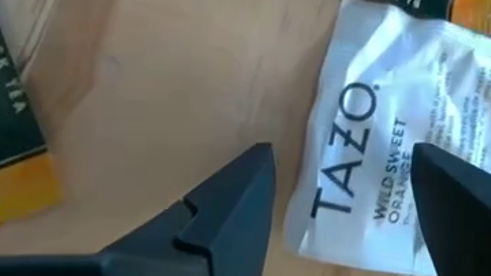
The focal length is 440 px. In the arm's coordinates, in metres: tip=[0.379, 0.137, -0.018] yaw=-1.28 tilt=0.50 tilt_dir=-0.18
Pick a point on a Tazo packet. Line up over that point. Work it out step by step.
Tazo packet: pixel (395, 97)
Where the gripper would land: (350, 159)
Gap right in the image ≈ 0.007 m
Gap up in the image ≈ 0.014 m
Image right, in the arm's axes = (cos(yaw), sin(yaw)) = (cos(-1.28), sin(-1.28)) = (0.287, -0.958)
Image up, in the arm's axes = (-sin(yaw), cos(yaw)) = (0.958, 0.287)
Move = gap right * image right + gap up * image up = 0.007 * (0.287, -0.958) + 0.014 * (0.958, 0.287) = (0.015, -0.003) m
Goal = tip + move = (0.379, 0.137) + (0.015, -0.003) = (0.394, 0.134) m
Length of the move = sqrt(0.015^2 + (-0.003)^2) = 0.015 m
Lined up already (within 0.02 m)? 0.015 < 0.02, so yes
